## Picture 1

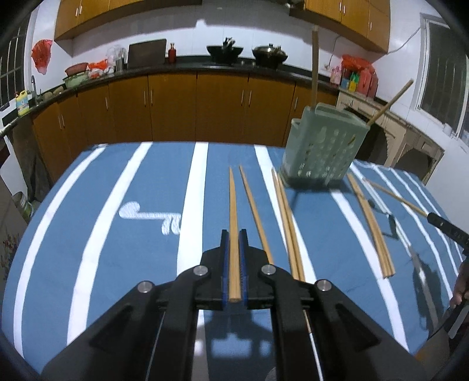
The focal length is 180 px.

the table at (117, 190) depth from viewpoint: 259 millimeters
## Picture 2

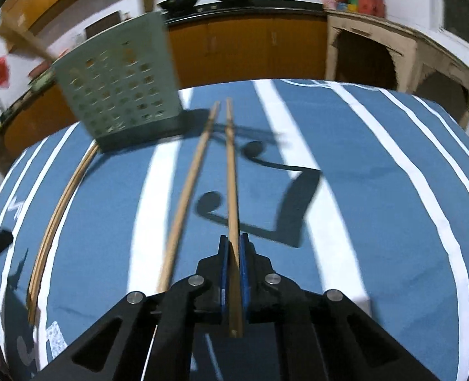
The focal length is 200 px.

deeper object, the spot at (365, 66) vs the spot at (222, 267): The spot at (365, 66)
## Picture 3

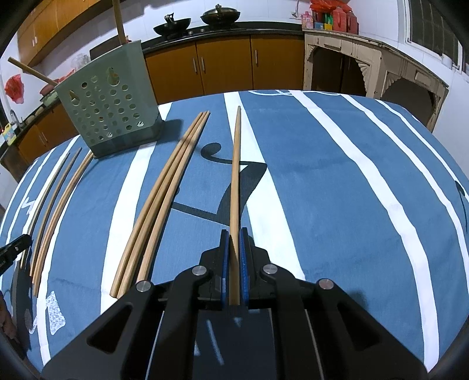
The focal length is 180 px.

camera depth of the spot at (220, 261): 86 millimeters
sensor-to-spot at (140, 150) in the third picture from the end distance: 355 millimeters
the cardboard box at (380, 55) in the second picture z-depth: 962 millimeters
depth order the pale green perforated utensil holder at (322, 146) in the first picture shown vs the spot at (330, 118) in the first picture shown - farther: The pale green perforated utensil holder at (322, 146) in the first picture shown
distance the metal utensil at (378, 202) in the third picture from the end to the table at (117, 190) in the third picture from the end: 531 millimeters
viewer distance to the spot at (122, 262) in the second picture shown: 129 millimeters
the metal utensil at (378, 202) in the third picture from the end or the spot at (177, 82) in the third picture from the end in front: The metal utensil at (378, 202) in the third picture from the end
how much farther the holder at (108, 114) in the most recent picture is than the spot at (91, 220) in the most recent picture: 34 millimeters
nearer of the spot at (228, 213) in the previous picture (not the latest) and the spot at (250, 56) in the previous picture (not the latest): The spot at (228, 213) in the previous picture (not the latest)
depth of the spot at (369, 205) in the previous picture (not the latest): 139 millimeters
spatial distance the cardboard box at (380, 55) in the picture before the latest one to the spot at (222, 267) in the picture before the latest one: 1806 millimeters
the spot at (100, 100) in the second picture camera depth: 170 millimeters
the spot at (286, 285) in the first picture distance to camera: 69 millimeters
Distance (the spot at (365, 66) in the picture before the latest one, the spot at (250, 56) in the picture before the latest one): 928 millimeters
